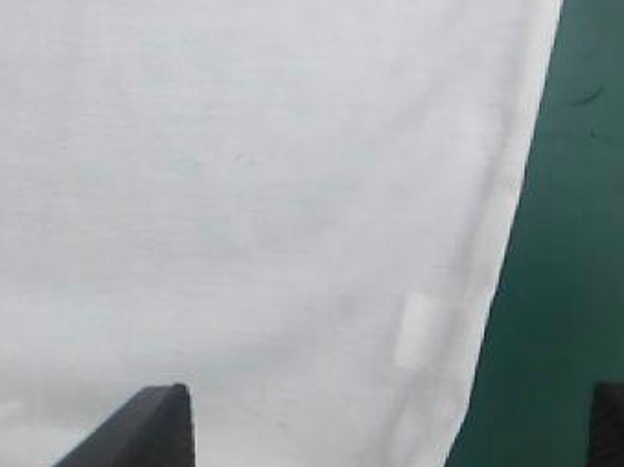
Q: Checking: how far is the point at <335, 225> from the point at <337, 32>? I need it in cm. Roughly is fine.
A: My estimate is 5 cm.
Q: Quick check: how far is the point at <17, 306> from the point at <207, 125>? I need it in cm. Roughly is fine.
A: The distance is about 7 cm.
Q: Length of the straight line joining the point at <477, 442> and the point at <94, 258>? I need it in cm. Roughly is fine.
A: ~12 cm
Q: Let me know the depth of the point at <335, 225>. I need it in cm. Roughly is fine.
A: I'd estimate 25 cm.
Q: Can you tell if the point at <17, 306> is more than 10 cm away from the camera?
A: yep
